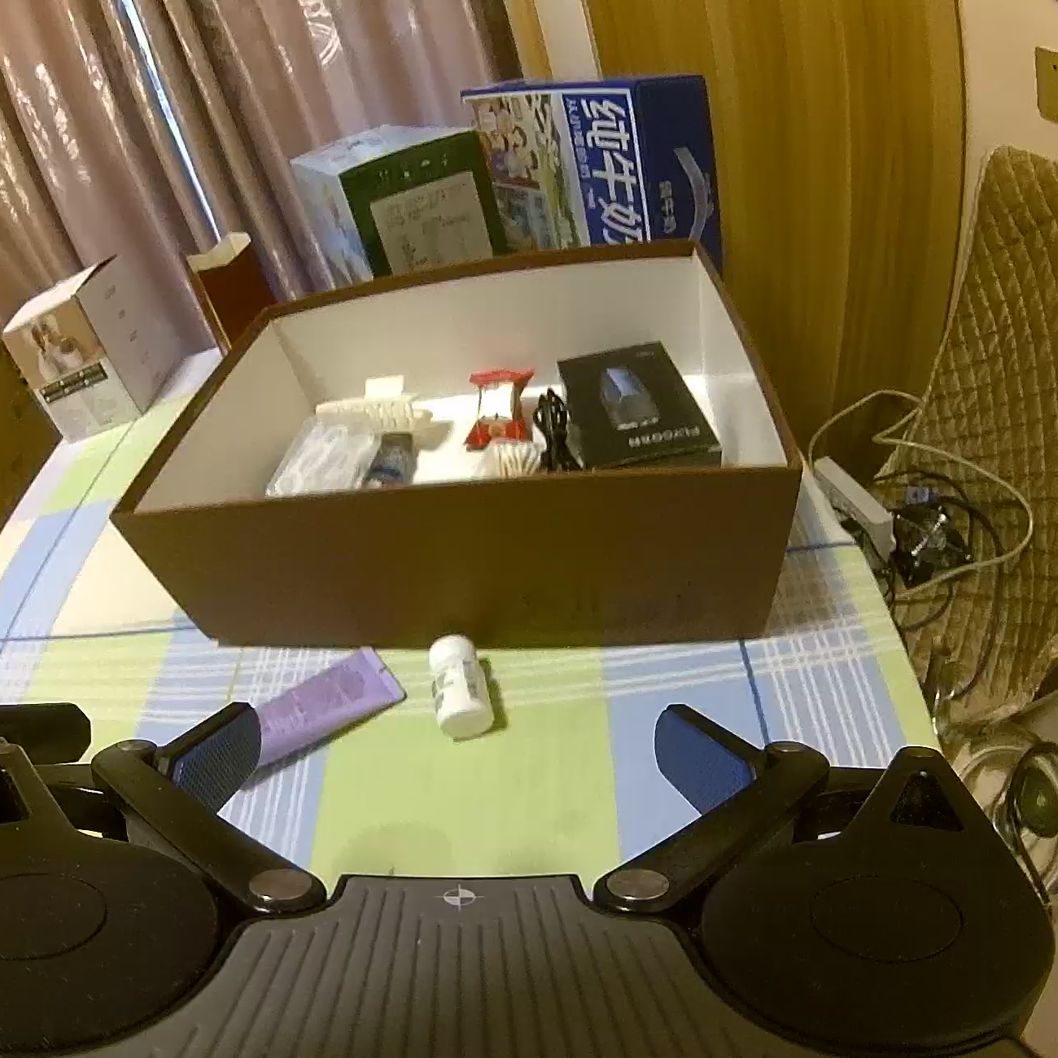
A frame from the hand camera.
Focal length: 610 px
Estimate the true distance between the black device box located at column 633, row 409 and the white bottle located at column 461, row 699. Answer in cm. 21 centimeters
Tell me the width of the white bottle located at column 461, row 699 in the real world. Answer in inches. 1 inch
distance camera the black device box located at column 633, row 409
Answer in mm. 358 millimeters
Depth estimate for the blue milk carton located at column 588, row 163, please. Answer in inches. 18 inches
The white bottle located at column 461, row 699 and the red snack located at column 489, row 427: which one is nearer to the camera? The white bottle
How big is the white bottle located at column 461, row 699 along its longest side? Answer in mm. 52 millimeters
